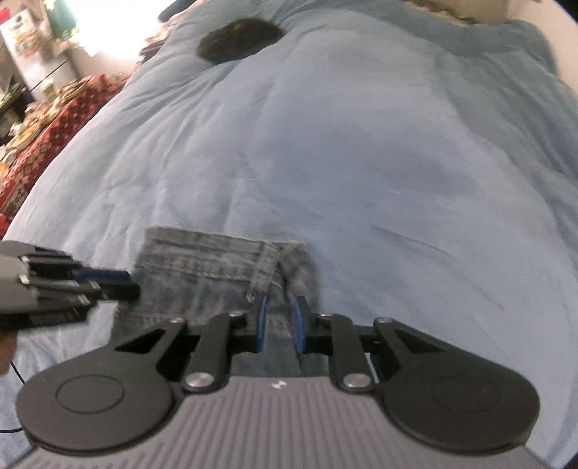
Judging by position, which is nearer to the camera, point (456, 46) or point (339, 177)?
point (339, 177)

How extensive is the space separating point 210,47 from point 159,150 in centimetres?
51.5

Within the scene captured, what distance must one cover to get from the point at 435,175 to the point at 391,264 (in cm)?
10.8

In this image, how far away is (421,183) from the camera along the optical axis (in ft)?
0.730

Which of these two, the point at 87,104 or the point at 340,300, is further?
the point at 87,104

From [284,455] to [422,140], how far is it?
306mm

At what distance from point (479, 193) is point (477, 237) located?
5.7 cm

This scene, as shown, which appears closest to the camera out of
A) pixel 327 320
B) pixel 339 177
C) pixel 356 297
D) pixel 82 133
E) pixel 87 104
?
pixel 327 320

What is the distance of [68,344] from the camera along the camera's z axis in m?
0.243

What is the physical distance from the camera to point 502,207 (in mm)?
197

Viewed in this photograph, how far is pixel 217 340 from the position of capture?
0.075 m

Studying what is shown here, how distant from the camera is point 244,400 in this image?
53mm

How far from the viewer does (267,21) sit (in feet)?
2.127

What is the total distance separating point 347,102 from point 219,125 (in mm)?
190

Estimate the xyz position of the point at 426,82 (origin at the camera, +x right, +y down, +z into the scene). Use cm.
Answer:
(26.2, -28.0, 36.5)

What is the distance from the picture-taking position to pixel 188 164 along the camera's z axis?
13.55 inches

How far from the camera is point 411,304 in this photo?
0.175 m

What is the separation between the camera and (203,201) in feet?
0.975

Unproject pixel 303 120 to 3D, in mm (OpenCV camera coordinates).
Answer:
(30, -148, 312)

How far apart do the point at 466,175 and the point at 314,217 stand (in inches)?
6.58

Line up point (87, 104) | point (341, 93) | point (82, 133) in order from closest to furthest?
1. point (341, 93)
2. point (82, 133)
3. point (87, 104)

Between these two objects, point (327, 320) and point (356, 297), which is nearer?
point (327, 320)

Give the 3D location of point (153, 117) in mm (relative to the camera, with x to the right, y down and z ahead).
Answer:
(-259, -252, 469)
